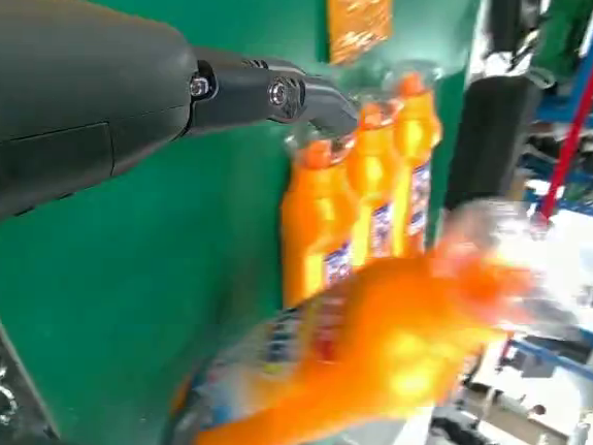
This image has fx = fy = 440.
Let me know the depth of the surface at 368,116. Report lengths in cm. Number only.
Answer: 43.6
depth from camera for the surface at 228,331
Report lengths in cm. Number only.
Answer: 41.2
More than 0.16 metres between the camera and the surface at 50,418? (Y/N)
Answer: Y
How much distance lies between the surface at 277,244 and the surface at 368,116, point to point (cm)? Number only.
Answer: 15.1
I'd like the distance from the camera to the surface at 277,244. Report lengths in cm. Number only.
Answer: 43.9
